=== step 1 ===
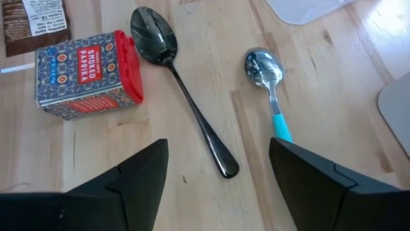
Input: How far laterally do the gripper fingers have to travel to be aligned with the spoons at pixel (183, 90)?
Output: left 3.2 centimeters
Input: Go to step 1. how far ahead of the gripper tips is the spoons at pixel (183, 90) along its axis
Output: 11.9 centimeters
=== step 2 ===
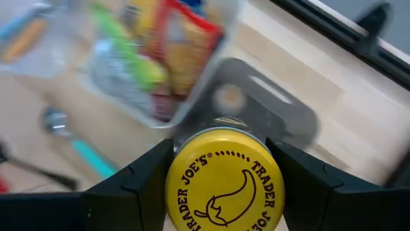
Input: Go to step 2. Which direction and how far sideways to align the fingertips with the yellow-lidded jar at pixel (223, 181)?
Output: left 0.3 centimeters
